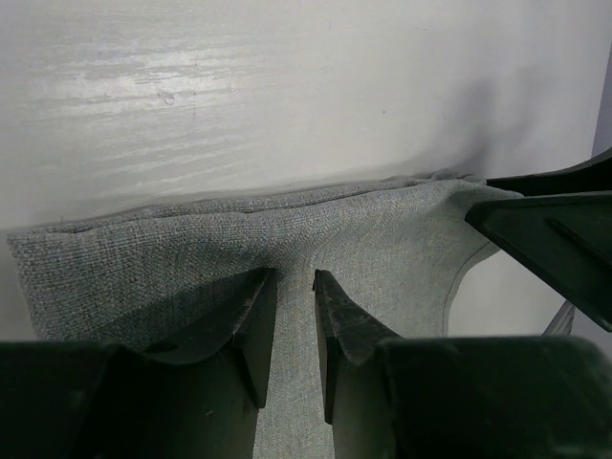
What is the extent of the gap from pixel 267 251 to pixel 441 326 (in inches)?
7.10

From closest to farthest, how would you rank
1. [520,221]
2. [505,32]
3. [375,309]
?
[520,221], [375,309], [505,32]

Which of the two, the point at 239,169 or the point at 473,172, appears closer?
the point at 239,169

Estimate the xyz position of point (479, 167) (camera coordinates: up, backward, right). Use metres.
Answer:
(0.049, -0.273, 0.125)

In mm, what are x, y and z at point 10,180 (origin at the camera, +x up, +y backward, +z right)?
(13, -90, -73)

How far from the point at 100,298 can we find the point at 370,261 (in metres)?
0.125

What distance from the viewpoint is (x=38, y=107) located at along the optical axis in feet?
0.299

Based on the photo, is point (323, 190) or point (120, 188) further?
point (323, 190)

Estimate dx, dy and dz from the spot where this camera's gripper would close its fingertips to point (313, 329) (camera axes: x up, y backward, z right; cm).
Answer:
(-2.8, -2.4, 0.8)

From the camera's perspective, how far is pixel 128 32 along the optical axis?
10.1 centimetres

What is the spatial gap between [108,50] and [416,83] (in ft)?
0.498

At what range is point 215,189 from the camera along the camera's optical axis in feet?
0.423

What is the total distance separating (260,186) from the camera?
0.142m

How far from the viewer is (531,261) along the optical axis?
0.180m

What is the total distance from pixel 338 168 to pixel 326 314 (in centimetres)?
8.8

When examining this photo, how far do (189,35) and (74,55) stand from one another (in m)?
0.034

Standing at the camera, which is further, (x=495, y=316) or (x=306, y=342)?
(x=495, y=316)

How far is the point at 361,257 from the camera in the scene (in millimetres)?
185

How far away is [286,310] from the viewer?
159 mm

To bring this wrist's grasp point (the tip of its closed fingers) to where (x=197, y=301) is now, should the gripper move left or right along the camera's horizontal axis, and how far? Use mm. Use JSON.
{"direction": "left", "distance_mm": 33}

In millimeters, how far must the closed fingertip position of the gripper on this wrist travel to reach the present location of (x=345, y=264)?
38

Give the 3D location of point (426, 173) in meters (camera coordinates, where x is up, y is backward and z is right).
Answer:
(0.037, -0.223, 0.071)

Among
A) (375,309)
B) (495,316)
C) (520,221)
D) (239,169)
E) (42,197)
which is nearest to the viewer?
(42,197)

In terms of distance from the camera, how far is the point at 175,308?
0.406 feet

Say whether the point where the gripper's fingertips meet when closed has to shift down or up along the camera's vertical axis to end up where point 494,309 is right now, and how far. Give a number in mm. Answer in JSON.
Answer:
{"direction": "down", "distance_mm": 57}

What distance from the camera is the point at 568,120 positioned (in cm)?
40.9

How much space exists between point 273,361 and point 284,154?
8.8 cm
